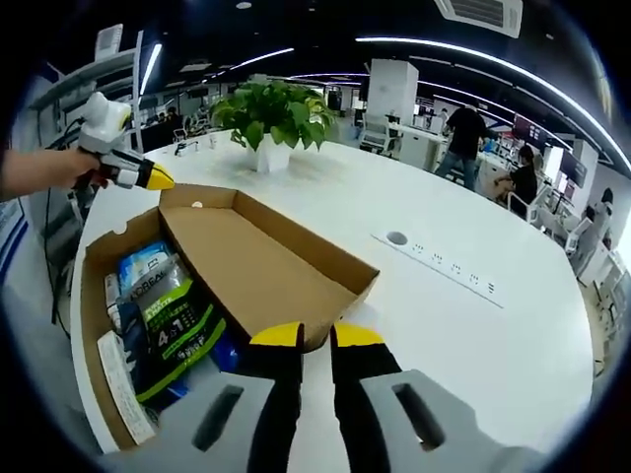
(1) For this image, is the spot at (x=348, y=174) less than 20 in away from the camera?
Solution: No
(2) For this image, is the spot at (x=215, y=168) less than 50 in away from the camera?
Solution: Yes
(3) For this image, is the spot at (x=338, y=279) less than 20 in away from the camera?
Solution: Yes
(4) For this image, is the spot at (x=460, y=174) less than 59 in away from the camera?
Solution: No
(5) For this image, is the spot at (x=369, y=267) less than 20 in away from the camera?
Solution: Yes
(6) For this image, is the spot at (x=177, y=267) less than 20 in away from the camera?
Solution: Yes
